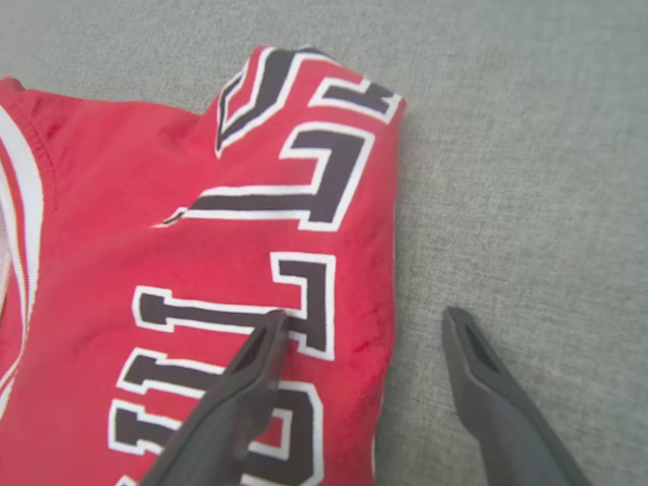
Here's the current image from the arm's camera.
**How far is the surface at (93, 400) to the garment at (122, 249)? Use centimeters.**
5.0cm.

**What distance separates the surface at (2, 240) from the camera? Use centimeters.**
18.4cm.

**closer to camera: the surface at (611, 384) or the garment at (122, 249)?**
The surface at (611, 384).

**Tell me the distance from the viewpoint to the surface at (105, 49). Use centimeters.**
23.5cm.

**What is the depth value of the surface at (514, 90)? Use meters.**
0.106m.

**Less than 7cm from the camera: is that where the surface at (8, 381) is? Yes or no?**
No.

